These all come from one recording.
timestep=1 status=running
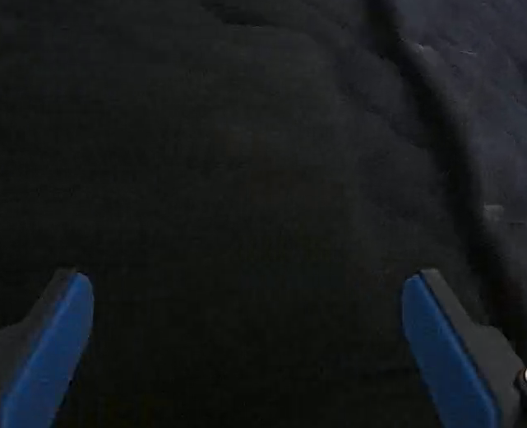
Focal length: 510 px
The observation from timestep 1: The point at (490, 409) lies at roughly 7.3 cm from the camera.
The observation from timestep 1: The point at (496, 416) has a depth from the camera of 7.1 cm.
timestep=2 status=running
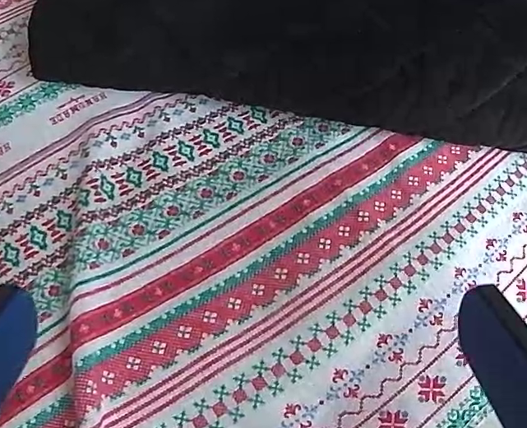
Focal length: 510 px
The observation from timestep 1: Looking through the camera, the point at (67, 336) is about 10.3 cm away.
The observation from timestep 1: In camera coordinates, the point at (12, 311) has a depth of 14.4 cm.
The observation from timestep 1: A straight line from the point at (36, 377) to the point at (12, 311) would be 7.3 cm long.
